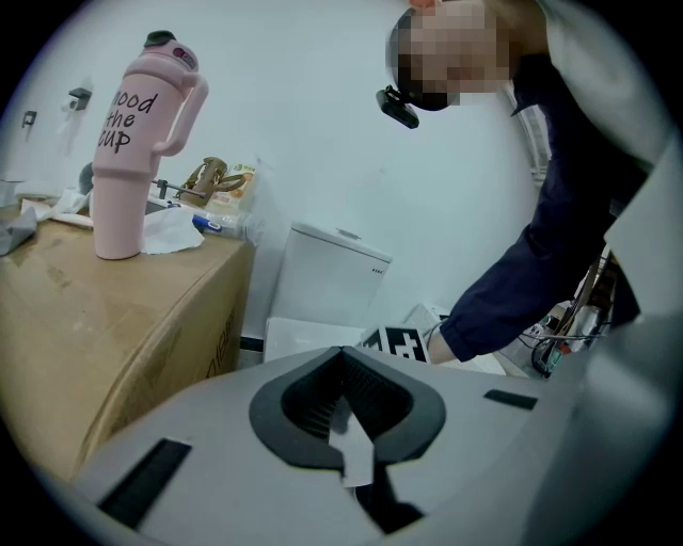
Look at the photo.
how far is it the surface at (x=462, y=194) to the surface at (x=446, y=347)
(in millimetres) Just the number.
1031
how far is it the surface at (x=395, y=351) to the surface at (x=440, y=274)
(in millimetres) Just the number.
984
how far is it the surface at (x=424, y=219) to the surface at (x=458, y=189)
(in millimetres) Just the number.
343
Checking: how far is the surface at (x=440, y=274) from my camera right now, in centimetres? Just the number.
95.6
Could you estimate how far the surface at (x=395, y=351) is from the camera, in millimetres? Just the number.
166
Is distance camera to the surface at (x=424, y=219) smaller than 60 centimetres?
No.
